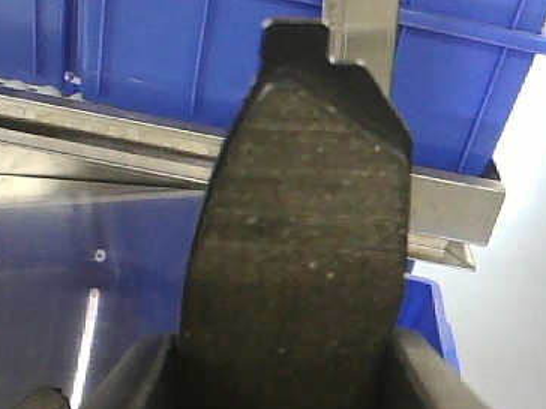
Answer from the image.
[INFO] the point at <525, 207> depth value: 232 cm
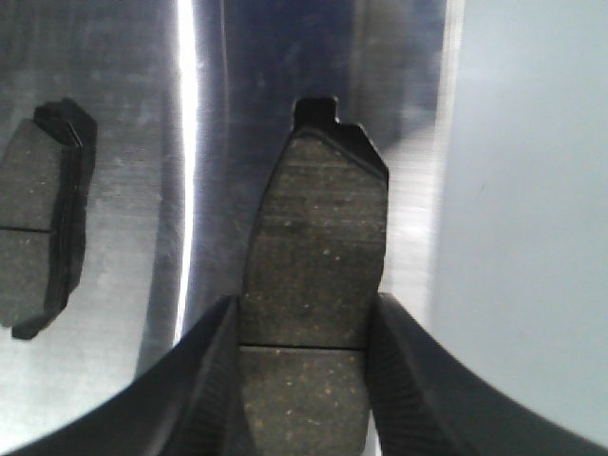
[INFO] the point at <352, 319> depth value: 11 cm
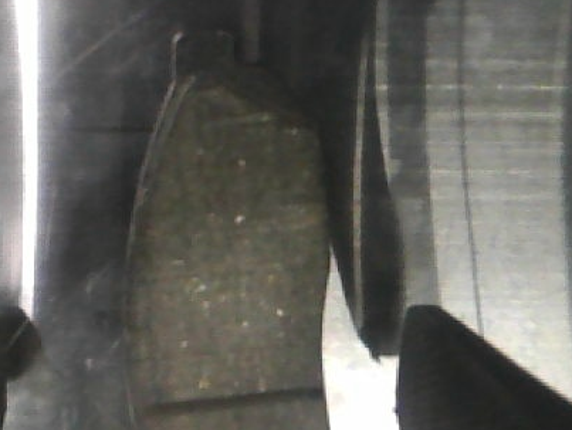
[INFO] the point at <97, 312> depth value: 13 cm
